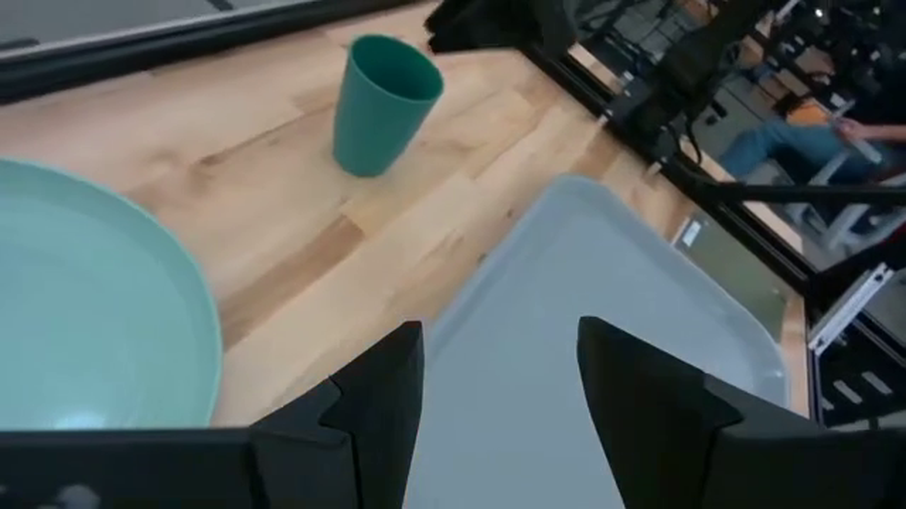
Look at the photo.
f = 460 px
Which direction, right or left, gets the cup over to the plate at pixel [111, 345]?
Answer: Left
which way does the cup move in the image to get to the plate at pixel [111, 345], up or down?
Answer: Down
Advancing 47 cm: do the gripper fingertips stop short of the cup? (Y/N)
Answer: N
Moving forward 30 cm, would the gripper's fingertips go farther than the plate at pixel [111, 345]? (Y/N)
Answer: Y
